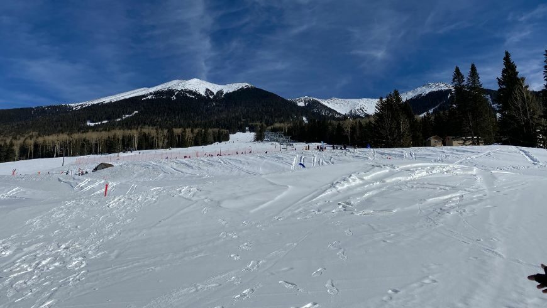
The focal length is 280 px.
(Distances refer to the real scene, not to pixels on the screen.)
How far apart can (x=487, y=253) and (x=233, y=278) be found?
499cm

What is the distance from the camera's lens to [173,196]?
43.7 feet

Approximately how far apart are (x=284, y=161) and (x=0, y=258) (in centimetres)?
2541

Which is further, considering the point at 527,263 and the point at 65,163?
the point at 65,163

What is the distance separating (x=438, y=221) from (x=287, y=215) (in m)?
4.65

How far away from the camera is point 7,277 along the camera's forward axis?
643 cm

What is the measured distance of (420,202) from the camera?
1016 cm

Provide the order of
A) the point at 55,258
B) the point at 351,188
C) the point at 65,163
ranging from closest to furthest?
the point at 55,258 → the point at 351,188 → the point at 65,163

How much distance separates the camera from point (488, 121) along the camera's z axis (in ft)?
160

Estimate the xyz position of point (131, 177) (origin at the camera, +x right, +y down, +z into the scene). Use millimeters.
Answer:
(-15127, 2516, 30203)

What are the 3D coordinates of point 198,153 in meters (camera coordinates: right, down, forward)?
(-18.26, -0.23, 69.38)

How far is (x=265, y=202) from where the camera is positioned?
1189 centimetres

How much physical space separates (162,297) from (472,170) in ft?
53.8

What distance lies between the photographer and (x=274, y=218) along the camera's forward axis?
9828 millimetres

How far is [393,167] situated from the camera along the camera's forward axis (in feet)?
52.5

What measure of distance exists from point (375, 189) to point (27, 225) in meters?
14.0

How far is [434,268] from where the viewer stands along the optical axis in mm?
5047

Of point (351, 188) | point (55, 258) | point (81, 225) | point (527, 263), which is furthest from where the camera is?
point (351, 188)

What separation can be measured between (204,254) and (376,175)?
10.5 meters

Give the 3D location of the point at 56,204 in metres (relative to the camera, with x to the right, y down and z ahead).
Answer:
(-10.23, 2.39, 13.38)

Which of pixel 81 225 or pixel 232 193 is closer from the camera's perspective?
pixel 81 225

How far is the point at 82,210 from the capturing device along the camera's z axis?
12289mm

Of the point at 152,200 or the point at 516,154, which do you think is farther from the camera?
the point at 516,154
